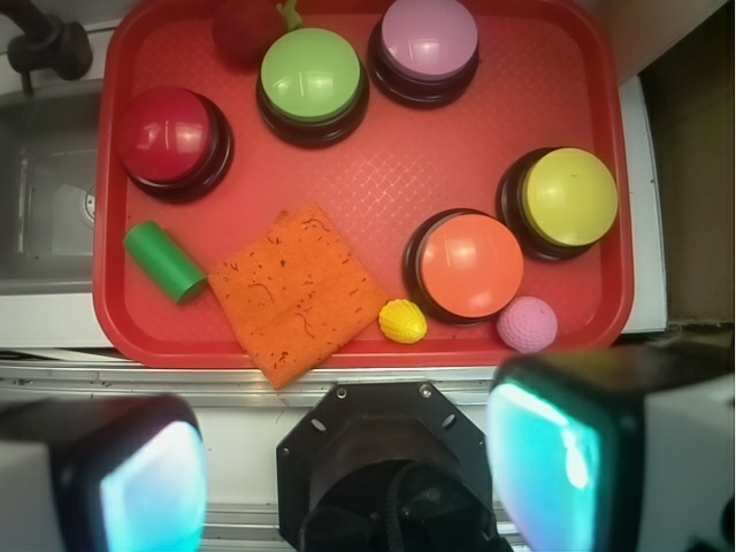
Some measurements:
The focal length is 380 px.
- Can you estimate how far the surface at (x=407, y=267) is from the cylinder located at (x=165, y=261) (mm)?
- Looks like 173 millimeters.
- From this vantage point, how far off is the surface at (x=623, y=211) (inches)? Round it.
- The camera is 11 inches from the surface at (x=623, y=211).
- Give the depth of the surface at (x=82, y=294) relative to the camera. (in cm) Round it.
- It's 29 centimeters away.
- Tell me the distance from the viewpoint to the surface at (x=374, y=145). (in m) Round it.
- I'd say 0.30 meters.
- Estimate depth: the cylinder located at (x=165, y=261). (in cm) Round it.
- Roughly 26 centimeters.
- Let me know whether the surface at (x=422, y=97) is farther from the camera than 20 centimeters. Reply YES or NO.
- YES.
